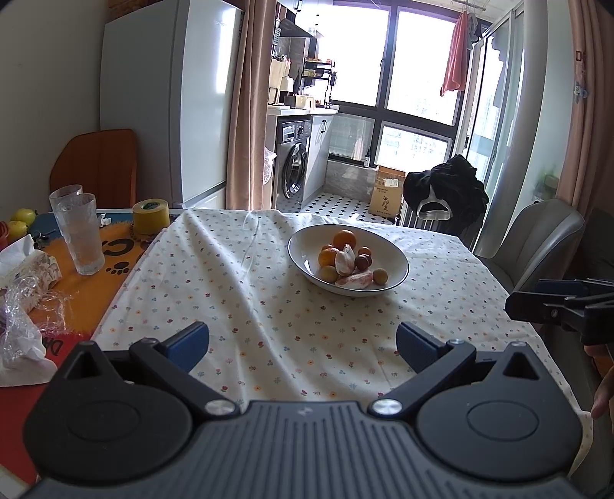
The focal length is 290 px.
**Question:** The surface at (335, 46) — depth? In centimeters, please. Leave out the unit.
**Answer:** 238.7

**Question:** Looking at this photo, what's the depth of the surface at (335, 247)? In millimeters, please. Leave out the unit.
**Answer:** 522

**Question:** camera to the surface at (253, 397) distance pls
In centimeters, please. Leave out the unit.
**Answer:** 27.2

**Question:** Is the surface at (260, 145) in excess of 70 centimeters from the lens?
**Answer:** Yes

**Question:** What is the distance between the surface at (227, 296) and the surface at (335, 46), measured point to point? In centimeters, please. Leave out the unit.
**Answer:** 303.7

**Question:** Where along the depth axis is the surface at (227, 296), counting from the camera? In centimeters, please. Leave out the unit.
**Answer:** 39.4

